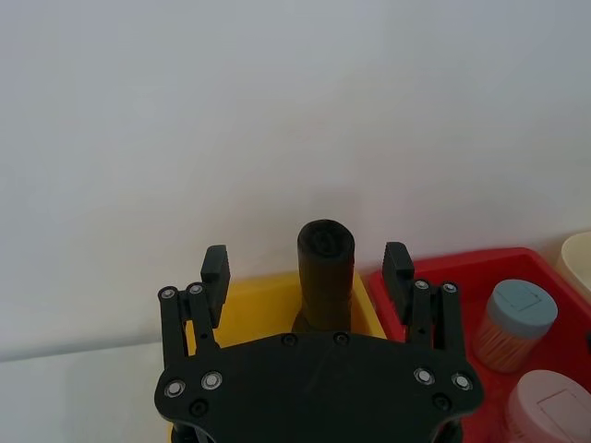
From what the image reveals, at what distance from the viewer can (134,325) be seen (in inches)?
16.91

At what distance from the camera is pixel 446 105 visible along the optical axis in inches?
11.61

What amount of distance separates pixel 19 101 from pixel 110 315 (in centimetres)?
24.8

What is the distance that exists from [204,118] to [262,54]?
0.220 ft

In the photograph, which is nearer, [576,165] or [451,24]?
[451,24]

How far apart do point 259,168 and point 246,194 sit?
0.03 meters

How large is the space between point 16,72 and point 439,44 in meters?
0.30

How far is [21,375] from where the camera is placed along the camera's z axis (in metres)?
0.40

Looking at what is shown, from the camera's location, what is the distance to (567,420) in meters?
0.24

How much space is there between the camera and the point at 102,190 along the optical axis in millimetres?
316

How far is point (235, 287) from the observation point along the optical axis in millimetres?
395

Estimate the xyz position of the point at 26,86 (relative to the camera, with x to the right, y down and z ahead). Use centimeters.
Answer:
(-19.4, -9.9, 26.0)

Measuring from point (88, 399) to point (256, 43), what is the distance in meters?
0.38

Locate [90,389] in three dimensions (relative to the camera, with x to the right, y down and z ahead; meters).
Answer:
(-0.219, 0.179, 0.384)

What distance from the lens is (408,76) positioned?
0.917 ft

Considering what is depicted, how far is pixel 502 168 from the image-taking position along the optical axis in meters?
0.34

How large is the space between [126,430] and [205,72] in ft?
1.11

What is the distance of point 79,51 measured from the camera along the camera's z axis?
25.0cm

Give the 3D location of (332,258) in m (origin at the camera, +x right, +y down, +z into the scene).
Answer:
(0.027, 0.026, 0.260)

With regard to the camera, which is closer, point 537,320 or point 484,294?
point 537,320

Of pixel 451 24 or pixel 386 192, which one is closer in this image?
pixel 451 24
